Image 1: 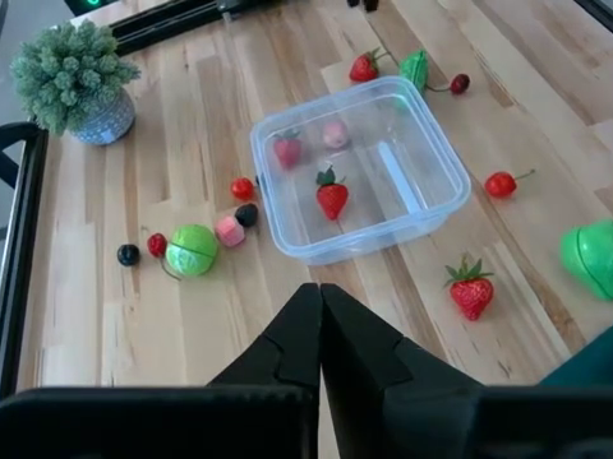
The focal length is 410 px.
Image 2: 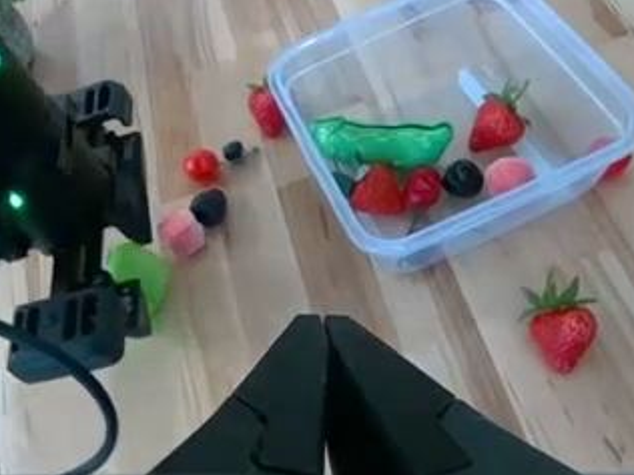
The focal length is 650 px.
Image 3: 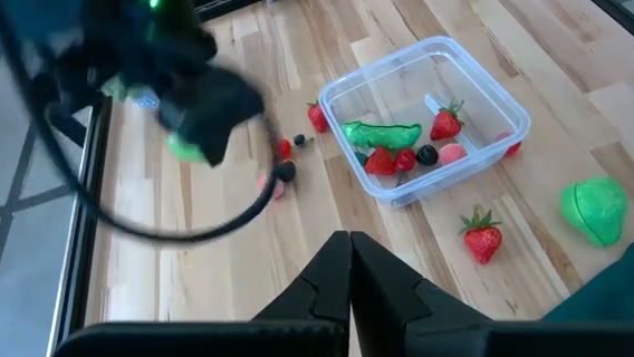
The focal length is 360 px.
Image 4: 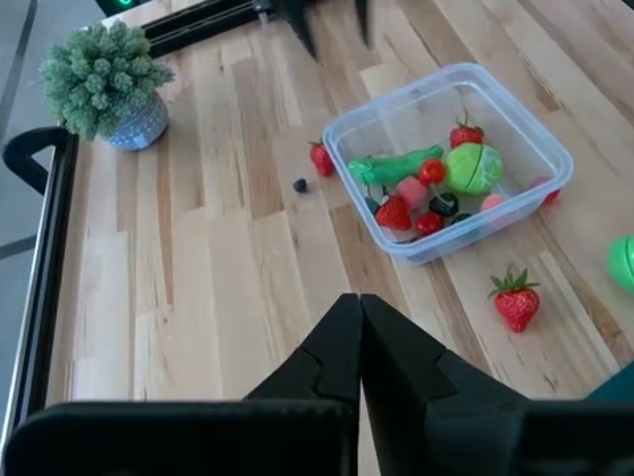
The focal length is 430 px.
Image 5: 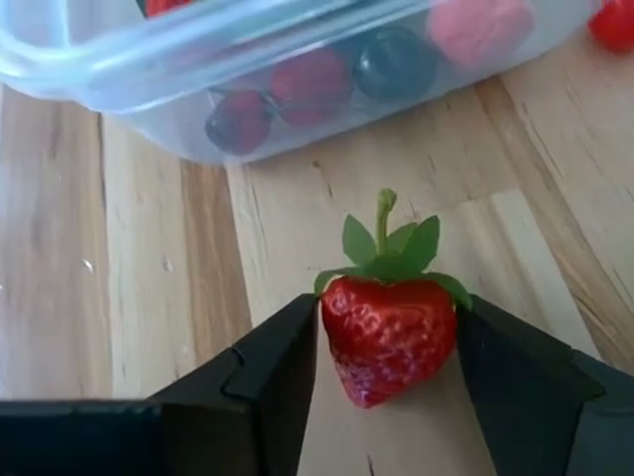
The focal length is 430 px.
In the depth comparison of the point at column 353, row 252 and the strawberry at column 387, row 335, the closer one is the strawberry at column 387, row 335.
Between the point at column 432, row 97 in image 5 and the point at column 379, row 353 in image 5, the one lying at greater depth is the point at column 432, row 97 in image 5.
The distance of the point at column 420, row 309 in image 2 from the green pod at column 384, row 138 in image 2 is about 11 centimeters.
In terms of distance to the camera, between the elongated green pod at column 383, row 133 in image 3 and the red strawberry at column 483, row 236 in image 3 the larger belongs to the elongated green pod.
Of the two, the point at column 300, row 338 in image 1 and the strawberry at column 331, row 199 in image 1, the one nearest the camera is the point at column 300, row 338 in image 1.
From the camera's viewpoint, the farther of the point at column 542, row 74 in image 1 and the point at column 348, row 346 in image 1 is the point at column 542, row 74 in image 1.
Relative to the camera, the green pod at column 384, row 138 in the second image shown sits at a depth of 42 centimeters.
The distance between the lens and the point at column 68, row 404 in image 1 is 3 centimeters.
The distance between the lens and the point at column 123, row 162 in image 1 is 54 centimeters.
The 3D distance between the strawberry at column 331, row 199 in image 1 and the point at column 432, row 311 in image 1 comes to 14 centimeters.
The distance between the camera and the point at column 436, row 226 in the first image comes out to 36 centimeters.
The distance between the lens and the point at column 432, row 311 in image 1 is 35 centimeters.
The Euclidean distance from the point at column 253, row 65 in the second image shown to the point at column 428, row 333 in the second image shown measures 26 centimeters.
